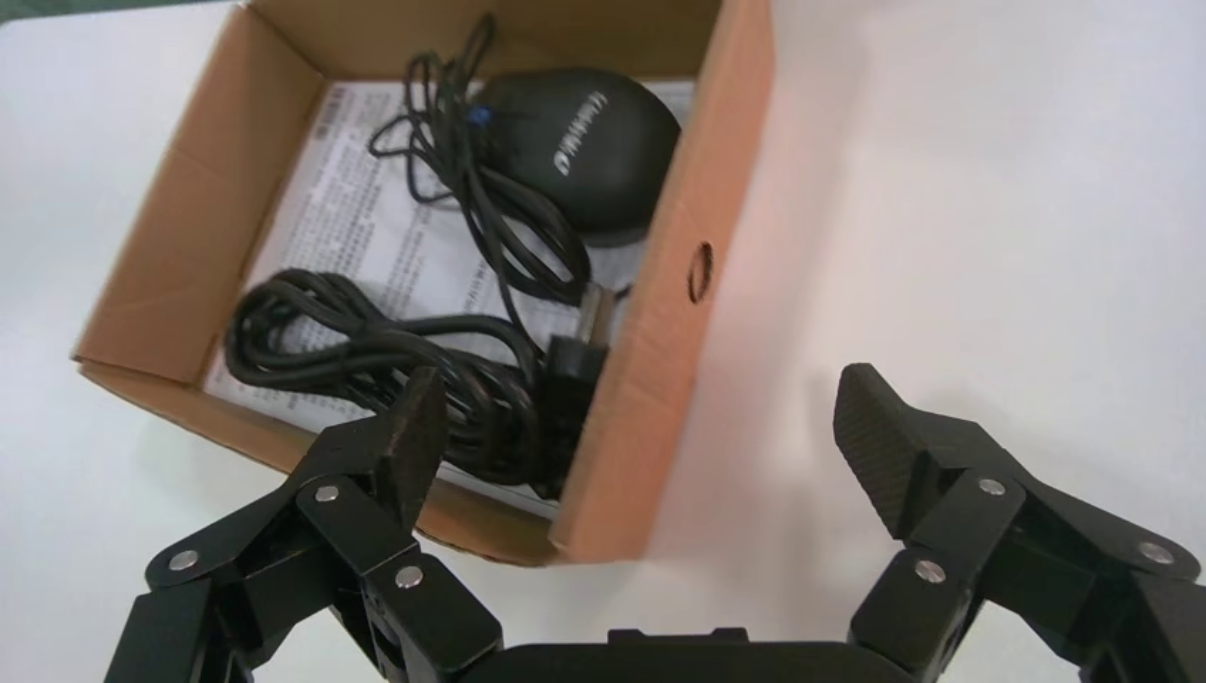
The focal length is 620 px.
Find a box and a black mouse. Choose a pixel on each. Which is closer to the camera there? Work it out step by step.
Box: pixel (295, 43), depth ≈ 28.8 cm
Black mouse: pixel (579, 131), depth ≈ 20.2 cm
Comparison: 20.2 < 28.8
Answer: black mouse
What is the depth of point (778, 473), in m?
0.188
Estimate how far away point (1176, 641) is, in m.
0.073
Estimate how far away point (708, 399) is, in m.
0.202
